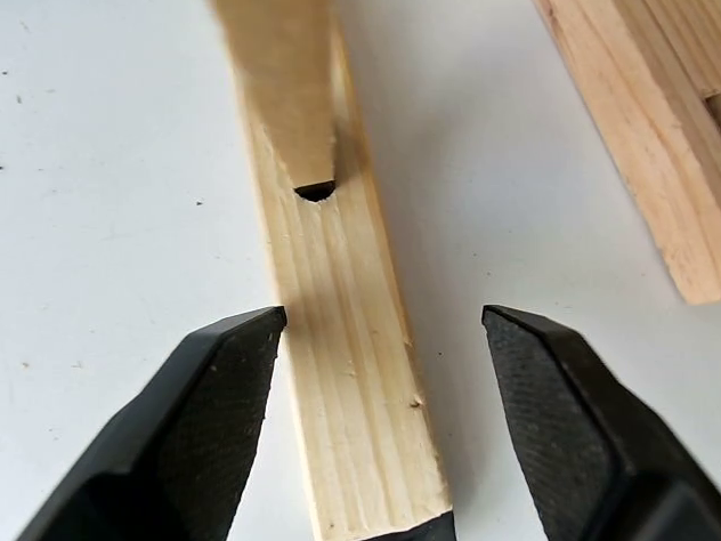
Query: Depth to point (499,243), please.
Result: About 4.9 inches.
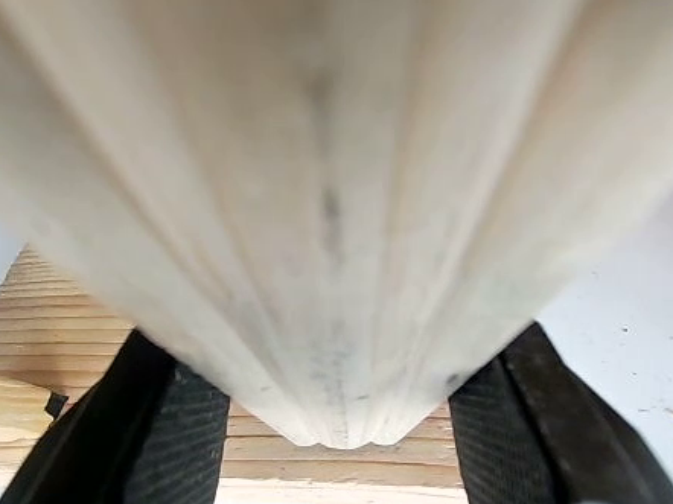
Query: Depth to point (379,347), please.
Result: About 2.4 inches.
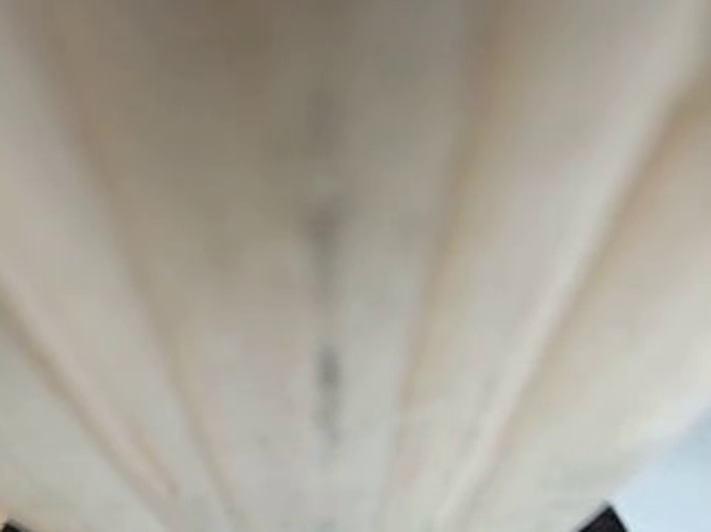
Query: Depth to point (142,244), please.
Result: About 1.6 inches.
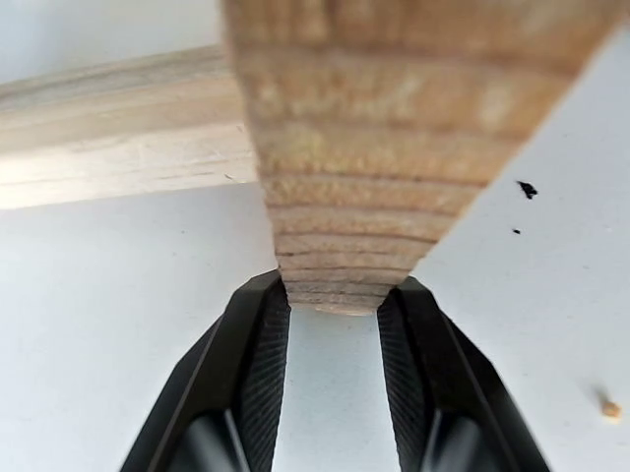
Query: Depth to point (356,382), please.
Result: About 3.1 inches.
